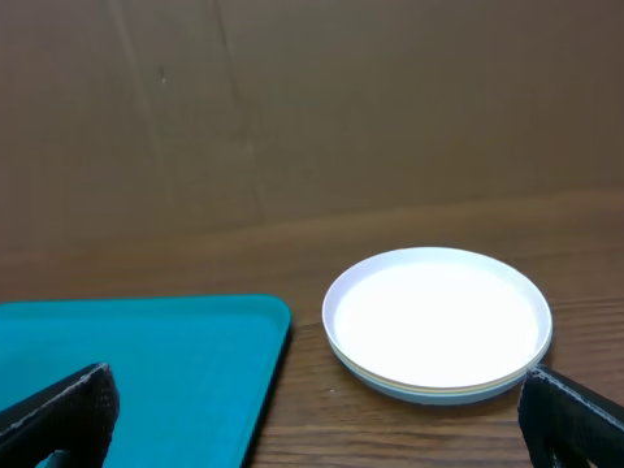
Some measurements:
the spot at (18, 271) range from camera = 0.656 m
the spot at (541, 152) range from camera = 0.564 m
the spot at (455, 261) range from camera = 0.425 m
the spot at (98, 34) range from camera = 0.565 m
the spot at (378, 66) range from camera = 0.543 m
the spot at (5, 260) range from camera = 0.705 m
